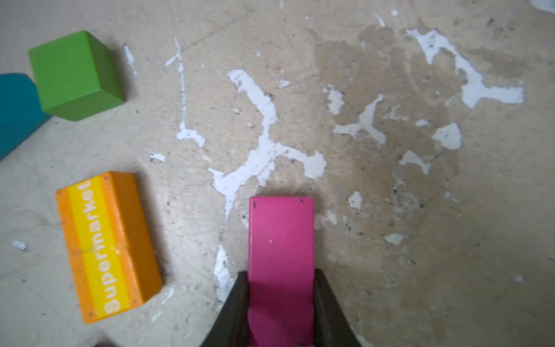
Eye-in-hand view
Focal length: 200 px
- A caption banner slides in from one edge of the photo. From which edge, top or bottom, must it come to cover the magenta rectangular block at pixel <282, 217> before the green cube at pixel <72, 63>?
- Bottom
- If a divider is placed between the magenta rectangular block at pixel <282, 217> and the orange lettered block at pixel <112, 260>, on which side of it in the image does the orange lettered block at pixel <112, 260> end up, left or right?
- Left
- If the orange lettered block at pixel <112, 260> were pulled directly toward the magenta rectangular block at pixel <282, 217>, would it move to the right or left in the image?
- Right
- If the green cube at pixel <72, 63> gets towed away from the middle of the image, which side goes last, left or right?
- Right
